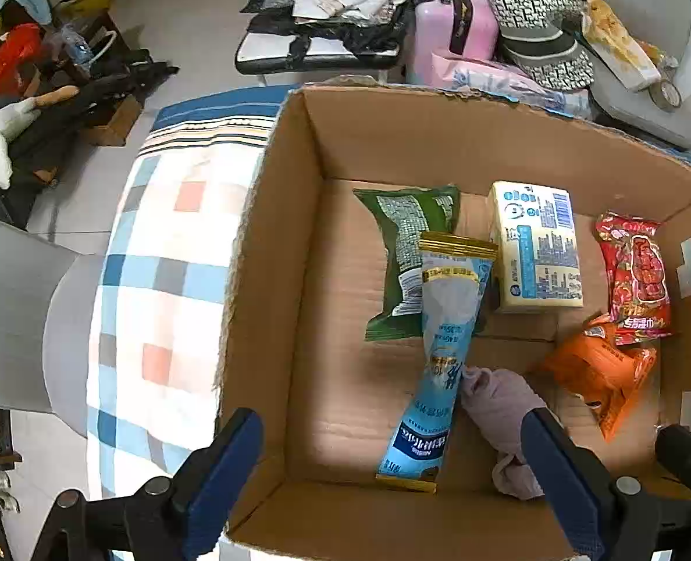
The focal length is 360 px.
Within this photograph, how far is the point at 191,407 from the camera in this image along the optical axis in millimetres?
240

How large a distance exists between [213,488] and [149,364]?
21.9cm

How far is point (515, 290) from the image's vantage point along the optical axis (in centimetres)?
20.9

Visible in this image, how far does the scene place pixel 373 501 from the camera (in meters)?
0.191

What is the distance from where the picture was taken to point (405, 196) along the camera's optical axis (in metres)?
0.242

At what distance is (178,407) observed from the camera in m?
0.241

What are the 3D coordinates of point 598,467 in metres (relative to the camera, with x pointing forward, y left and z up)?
(0.065, -0.064, -0.047)

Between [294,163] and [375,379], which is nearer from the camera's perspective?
[294,163]

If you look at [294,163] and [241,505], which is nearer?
[241,505]

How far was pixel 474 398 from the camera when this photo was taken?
0.660 feet

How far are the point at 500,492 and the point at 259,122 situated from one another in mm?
368

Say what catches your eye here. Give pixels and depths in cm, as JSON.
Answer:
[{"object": "pink suitcase", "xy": [455, 19], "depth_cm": 69.4}, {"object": "open cardboard box", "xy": [271, 275], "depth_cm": 19.8}, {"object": "long blue packet", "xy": [440, 358], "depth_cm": 18.4}, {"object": "orange packet", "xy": [601, 374], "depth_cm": 17.6}, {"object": "green packet", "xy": [405, 240], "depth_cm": 21.1}, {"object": "checked cloth", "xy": [166, 288], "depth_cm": 26.8}]

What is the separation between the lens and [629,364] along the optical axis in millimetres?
172

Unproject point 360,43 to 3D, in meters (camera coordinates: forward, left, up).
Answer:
(0.698, -0.016, 0.552)

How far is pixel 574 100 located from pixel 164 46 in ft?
6.358

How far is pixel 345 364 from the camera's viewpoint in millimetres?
243

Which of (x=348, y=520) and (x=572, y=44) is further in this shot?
(x=572, y=44)

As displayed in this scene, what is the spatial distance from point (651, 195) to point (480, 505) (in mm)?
271
